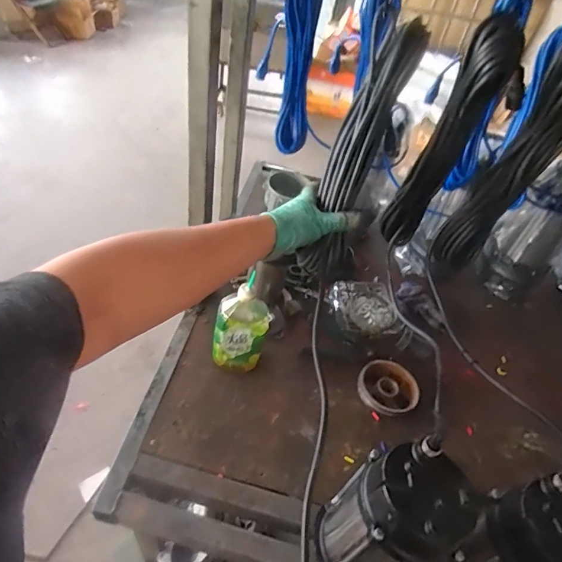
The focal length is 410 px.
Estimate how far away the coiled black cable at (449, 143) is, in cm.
59.2
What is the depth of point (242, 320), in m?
0.781
